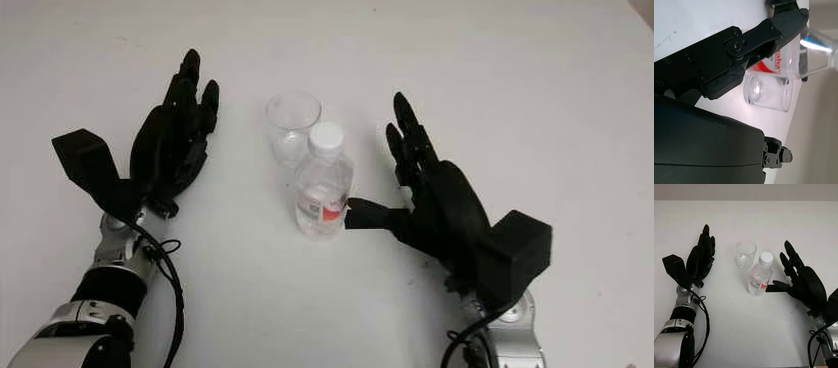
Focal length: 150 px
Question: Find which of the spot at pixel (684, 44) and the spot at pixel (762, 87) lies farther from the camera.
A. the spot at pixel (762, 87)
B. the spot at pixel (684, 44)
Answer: A.

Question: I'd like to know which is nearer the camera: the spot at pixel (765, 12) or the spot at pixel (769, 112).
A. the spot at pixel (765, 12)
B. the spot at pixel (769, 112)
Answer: A.

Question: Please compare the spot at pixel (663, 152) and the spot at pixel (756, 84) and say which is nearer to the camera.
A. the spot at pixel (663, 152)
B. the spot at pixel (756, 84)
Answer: A.

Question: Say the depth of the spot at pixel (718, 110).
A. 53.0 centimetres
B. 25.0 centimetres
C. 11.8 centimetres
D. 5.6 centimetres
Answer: B.

